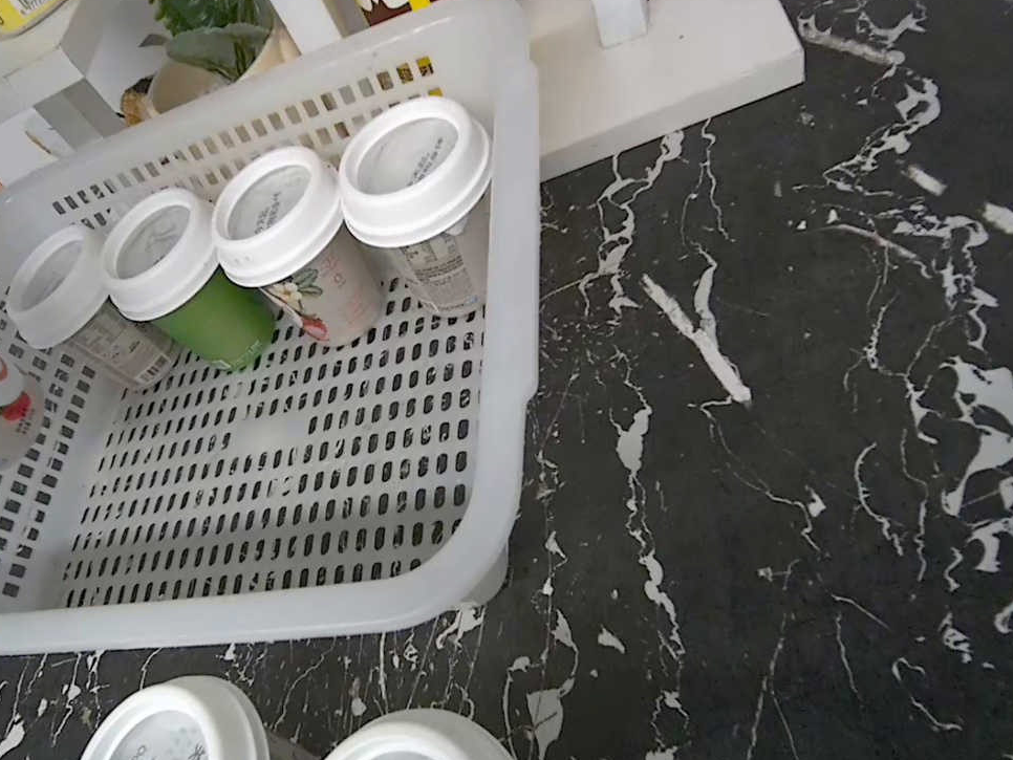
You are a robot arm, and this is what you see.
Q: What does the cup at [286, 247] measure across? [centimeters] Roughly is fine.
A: 6 cm
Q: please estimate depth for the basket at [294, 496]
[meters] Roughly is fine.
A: 0.36 m
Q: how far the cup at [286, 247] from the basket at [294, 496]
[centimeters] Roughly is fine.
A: 11 cm
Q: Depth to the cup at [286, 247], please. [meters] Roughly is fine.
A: 0.32 m
